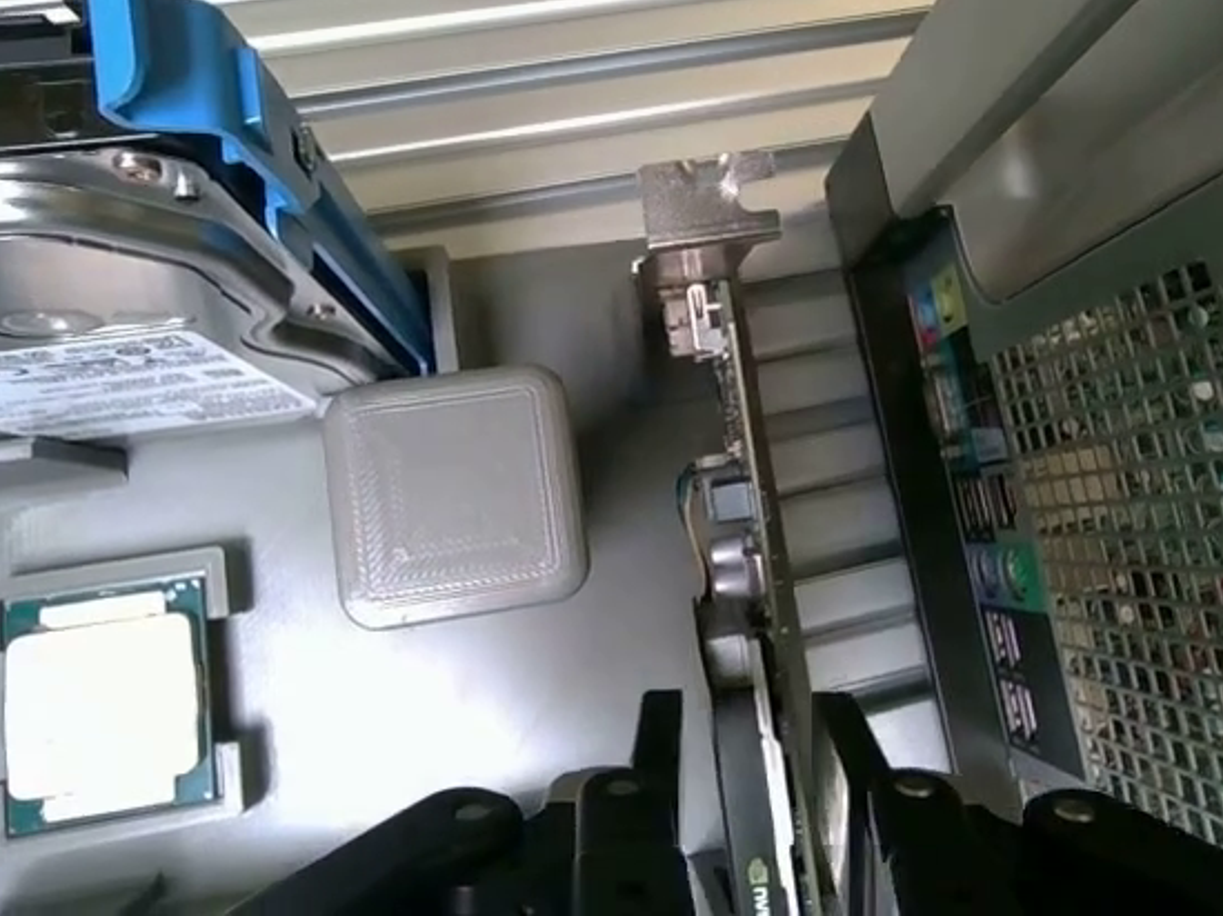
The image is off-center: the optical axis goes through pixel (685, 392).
(1) Output the position of the CPU relative to the camera: x, y, z in mm, axes x right, y forward, z up.
Solution: (-140, 207, -75)
